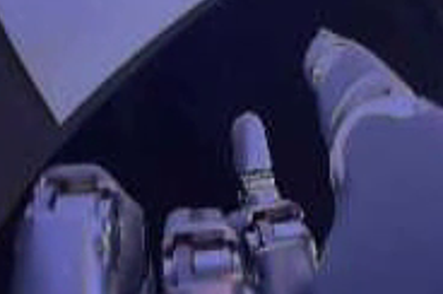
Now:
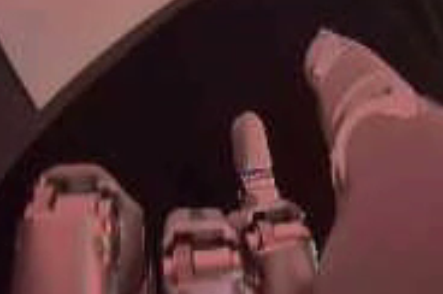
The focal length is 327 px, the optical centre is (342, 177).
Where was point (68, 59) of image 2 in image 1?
[90, 71]
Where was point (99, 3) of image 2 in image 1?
[123, 13]
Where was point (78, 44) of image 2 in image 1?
[100, 56]
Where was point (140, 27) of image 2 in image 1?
[162, 36]
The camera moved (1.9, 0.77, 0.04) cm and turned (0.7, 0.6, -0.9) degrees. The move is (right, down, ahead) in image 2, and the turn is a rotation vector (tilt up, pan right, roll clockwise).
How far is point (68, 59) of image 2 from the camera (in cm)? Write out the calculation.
Match in image 1: (90, 71)
Lens distortion: too large to triangulate
Estimated depth: about 15.8 cm
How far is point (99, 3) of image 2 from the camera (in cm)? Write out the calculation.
Match in image 1: (123, 13)
Lens distortion: too large to triangulate
Estimated depth: about 15.4 cm
